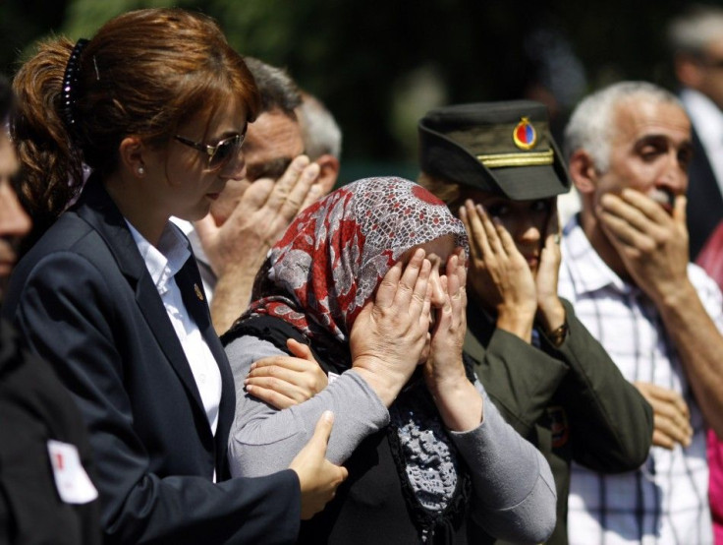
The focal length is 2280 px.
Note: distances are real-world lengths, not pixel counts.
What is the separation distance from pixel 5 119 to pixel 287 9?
41.4 feet

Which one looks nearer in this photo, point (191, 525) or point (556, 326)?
point (191, 525)

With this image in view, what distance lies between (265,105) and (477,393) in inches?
90.6

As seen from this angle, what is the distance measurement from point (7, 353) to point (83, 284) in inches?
35.5

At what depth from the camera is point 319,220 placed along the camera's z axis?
548 cm

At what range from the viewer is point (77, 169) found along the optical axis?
189 inches

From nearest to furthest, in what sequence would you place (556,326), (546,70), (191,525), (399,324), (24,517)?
1. (24,517)
2. (191,525)
3. (399,324)
4. (556,326)
5. (546,70)

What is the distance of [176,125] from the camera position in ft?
15.2

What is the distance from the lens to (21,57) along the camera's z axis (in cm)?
532

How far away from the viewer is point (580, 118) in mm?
8320

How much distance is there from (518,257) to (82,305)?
2636 millimetres

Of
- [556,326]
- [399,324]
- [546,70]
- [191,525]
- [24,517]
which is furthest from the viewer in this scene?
[546,70]

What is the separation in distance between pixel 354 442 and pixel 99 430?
0.84 m

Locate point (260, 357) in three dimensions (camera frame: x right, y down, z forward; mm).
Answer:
(-229, 193, 5168)

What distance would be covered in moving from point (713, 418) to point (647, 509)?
0.47 m

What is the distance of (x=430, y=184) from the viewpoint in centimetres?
696

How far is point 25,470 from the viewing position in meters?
3.24

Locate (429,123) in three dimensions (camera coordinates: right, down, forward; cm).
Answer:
(21, -45, 692)

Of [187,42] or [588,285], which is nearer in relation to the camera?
[187,42]

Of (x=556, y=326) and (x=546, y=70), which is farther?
(x=546, y=70)

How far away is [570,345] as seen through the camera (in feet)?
21.3

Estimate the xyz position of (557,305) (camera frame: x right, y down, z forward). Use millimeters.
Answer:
(577, 97, 6695)

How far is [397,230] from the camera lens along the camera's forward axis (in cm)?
517
